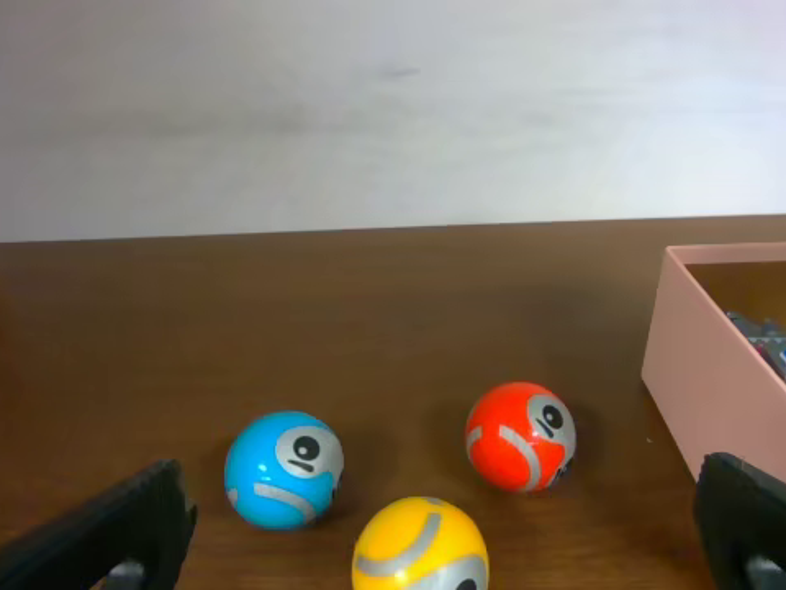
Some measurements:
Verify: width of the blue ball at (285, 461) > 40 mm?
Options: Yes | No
Yes
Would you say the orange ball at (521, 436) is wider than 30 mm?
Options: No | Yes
Yes
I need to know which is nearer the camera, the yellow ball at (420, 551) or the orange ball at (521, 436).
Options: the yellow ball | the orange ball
the yellow ball
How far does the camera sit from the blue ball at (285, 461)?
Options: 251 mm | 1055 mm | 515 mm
251 mm
